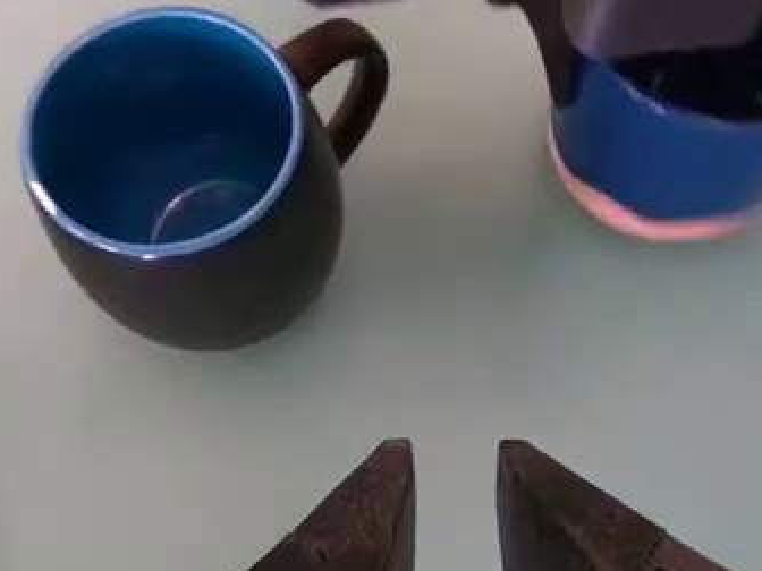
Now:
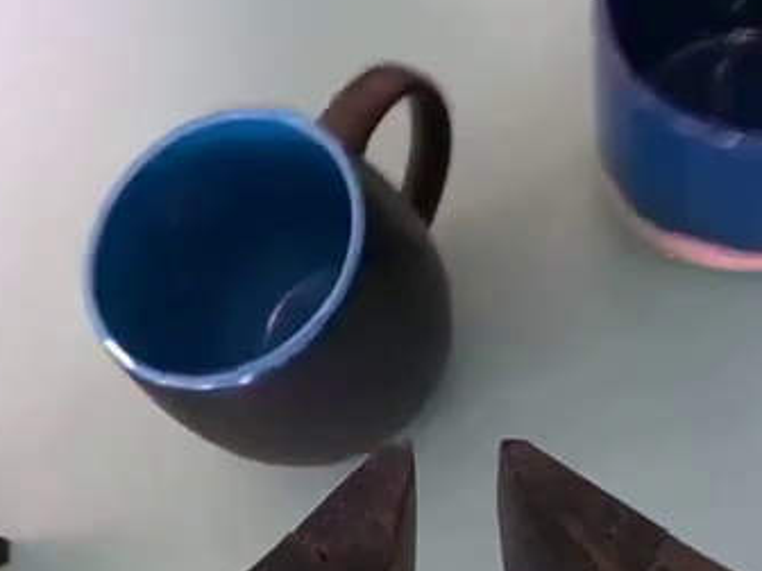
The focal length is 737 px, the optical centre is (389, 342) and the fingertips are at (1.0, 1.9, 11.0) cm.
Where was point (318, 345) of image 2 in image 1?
[229, 245]
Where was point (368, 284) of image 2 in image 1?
[287, 206]
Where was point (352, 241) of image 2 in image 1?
[286, 163]
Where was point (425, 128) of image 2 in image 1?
[362, 84]
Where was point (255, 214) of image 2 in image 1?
[191, 108]
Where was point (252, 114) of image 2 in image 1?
[223, 22]
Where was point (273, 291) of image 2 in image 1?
[181, 179]
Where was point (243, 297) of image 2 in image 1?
[152, 177]
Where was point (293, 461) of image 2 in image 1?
[168, 340]
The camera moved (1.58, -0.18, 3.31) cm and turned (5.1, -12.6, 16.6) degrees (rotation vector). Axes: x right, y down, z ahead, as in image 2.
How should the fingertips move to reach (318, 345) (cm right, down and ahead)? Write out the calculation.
Match in image 1: (229, 245)
Lens distortion: small
Without the rotation = (229, 245) rotated by (-5.1, 12.6, -16.6) degrees = (381, 337)
Disparity in x = 381 − 318 = 63 px
Pixels from centre = 381 − 389 = -8 px
Depth = (focal length × move right − pixels from centre × move ahead) / disparity = (737 × 1.58 − (-8) × 3.31) / 63 = (1164.46 − (-26.48)) / 63 = 1190.94 / 63 = 18.9 cm
Right of the camera = (x − centre x) × depth / focal length = (318 − 389) × 18.9 / 737 = -1.8 cm
Down from the camera = (y − centre y) × depth / focal length = (345 − 342) × 18.9 / 737 = 0.1 cm
Offset = (right, down, depth) − fingertips = (-1.8, 0.1, 18.9) − (1.0, 1.9, 11.0) = (-2.8, -1.8, 7.9) cm
Is that point where the fingertips would close? no
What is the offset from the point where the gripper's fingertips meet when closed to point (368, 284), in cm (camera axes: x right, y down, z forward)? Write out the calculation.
Match in image 1: (287, 206)
Lens distortion: small
Without the rotation = (287, 206) rotated by (-5.1, 12.6, -16.6) degrees = (423, 284)
Disparity in x = 423 − 368 = 55 px
Pixels from centre = 423 − 389 = 34 px
Depth = (focal length × move right − pixels from centre × move ahead) / disparity = (737 × 1.58 − 34 × 3.31) / 55 = (1164.46 − 112.54) / 55 = 1051.92 / 55 = 19.1 cm
Right of the camera = (x − centre x) × depth / focal length = (368 − 389) × 19.1 / 737 = -0.5 cm
Down from the camera = (y − centre y) × depth / focal length = (284 − 342) × 19.1 / 737 = -1.5 cm
Offset = (right, down, depth) − fingertips = (-0.5, -1.5, 19.1) − (1.0, 1.9, 11.0) = (-1.5, -3.4, 8.1) cm
Is that point where the fingertips would close? no
